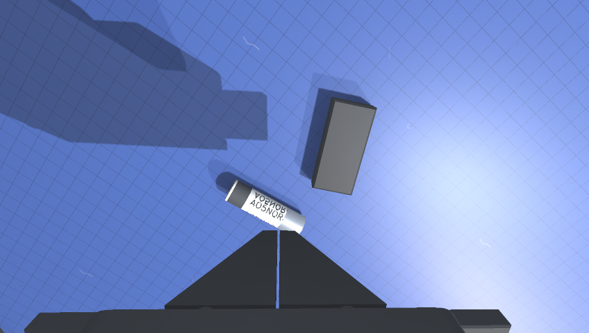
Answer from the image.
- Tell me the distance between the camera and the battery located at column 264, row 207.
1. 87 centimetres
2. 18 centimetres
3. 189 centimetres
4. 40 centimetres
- 2. 18 centimetres
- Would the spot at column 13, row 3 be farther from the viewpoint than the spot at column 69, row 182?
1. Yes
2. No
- 2. No
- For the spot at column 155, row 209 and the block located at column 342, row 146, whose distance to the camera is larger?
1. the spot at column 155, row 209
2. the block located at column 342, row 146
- 1. the spot at column 155, row 209
